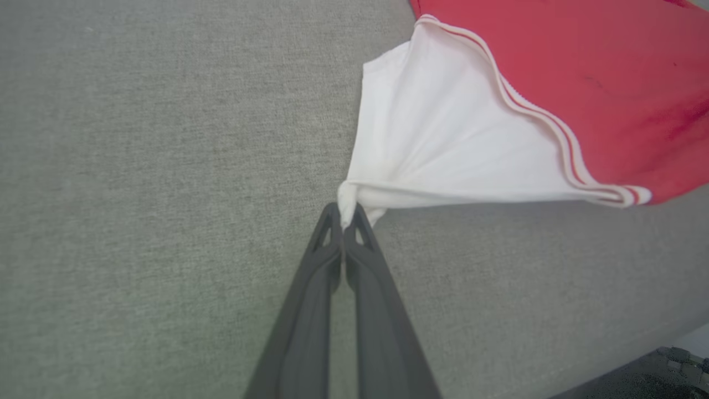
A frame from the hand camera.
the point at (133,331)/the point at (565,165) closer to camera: the point at (133,331)
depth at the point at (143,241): 120 mm
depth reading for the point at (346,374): 116 mm
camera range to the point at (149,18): 170 mm
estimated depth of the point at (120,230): 120 mm
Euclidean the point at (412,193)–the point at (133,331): 136 mm
